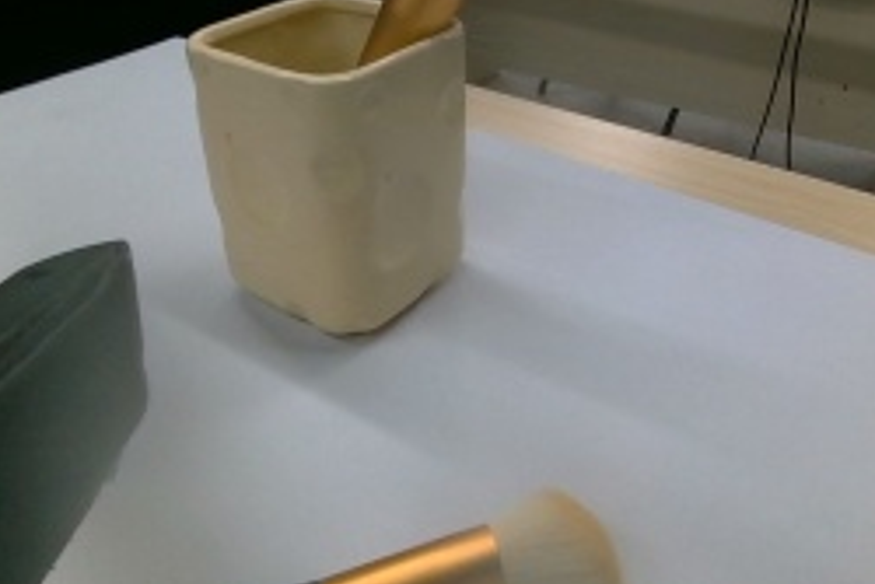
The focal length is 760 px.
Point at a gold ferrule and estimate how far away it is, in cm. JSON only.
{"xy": [421, 1], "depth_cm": 26.2}
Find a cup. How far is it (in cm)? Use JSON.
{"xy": [334, 138], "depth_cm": 24.2}
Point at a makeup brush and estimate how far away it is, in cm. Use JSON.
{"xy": [530, 561], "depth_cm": 19.1}
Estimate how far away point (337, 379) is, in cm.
27.5
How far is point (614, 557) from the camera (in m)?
0.19
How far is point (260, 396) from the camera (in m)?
0.27
